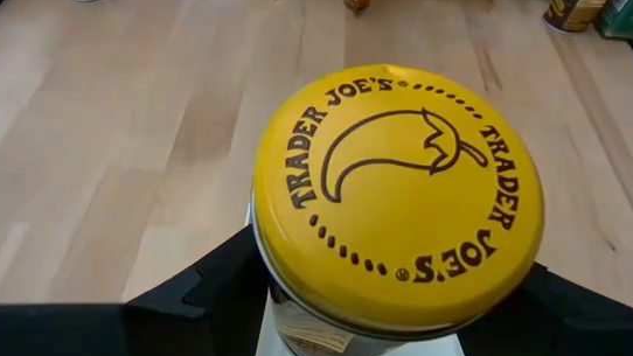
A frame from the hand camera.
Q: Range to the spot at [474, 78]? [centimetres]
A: 38.3 cm.
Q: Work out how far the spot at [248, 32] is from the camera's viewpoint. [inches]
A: 15.9 in.
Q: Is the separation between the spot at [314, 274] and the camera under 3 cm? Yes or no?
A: No.
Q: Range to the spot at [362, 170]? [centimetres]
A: 5.9 cm.
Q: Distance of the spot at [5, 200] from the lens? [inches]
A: 10.8 in.
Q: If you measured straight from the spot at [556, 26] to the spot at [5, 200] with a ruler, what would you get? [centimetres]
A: 57.3 cm.
